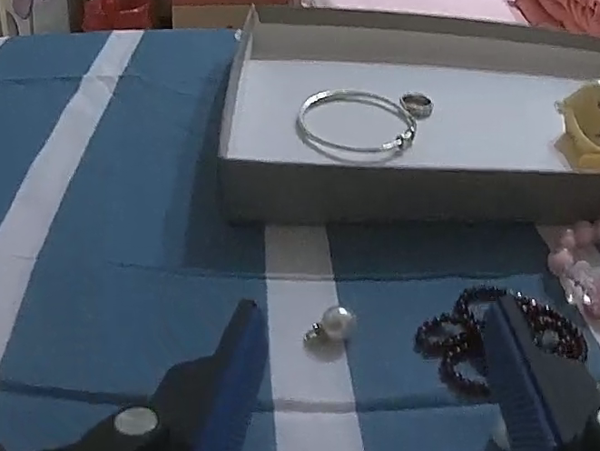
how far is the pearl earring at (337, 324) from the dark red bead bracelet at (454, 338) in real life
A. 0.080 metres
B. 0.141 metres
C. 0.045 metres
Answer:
C
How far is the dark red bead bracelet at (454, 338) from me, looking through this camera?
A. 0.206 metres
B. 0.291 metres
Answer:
A
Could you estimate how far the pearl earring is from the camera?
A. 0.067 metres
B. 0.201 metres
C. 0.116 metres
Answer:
B
